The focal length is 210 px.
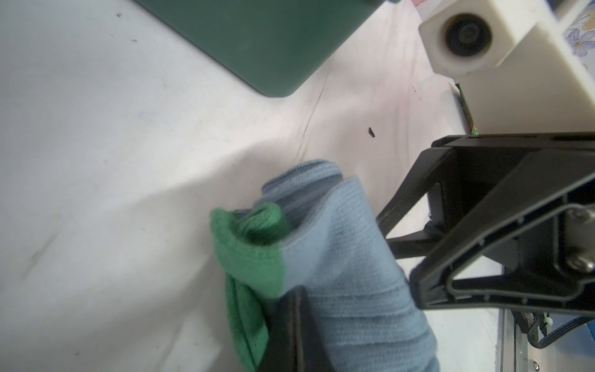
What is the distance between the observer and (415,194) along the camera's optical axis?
123 millimetres

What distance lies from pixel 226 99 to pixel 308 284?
0.10 metres

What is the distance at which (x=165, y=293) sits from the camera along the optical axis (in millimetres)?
83

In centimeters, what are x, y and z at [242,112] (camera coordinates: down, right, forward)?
(-3.9, -3.2, 12.5)

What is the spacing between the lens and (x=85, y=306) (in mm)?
70

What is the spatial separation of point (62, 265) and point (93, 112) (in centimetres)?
5.5

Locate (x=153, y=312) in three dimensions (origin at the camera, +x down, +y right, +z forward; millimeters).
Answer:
(47, -54, 79)

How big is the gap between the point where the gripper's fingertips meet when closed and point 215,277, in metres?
0.04

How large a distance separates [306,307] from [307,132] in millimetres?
108

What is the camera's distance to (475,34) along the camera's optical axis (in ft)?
0.30

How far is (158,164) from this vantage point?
0.09 meters

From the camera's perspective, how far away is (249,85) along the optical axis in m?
0.14

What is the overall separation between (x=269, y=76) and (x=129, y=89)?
0.224 feet

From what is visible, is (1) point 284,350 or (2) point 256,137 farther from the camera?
(2) point 256,137

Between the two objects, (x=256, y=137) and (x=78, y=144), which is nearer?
(x=78, y=144)

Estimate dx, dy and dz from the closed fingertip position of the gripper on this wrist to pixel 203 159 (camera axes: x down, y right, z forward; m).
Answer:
(-0.061, -0.045, 0.010)

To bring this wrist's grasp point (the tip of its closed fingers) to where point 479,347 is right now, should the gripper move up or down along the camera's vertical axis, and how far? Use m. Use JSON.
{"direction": "down", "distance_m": 0.106}

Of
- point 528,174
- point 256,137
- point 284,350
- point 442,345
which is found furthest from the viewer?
point 442,345

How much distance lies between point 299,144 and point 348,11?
7.4 centimetres

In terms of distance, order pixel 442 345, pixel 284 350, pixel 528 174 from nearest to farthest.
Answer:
pixel 284 350 < pixel 528 174 < pixel 442 345

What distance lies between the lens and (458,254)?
0.08 m

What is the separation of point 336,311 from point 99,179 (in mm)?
104

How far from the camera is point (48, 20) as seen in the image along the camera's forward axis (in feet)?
0.28

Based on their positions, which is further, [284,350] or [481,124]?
[481,124]

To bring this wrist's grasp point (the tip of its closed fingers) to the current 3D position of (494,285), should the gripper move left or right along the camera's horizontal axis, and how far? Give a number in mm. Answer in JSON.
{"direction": "right", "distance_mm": 88}

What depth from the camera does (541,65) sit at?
91mm

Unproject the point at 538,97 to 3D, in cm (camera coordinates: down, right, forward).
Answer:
(-3.8, 11.9, 10.1)
